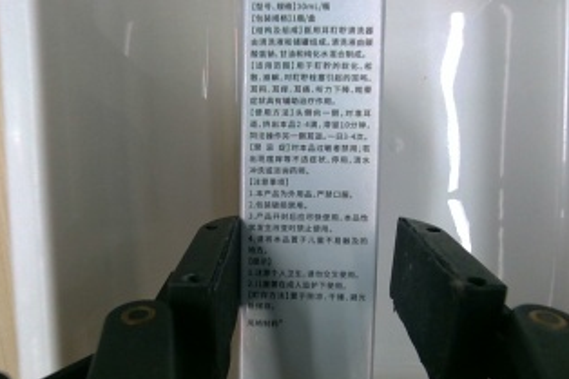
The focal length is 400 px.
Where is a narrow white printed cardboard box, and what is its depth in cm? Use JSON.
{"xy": [312, 44], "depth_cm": 8.9}
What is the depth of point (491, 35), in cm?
18.1
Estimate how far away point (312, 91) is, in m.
0.09
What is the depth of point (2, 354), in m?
0.21
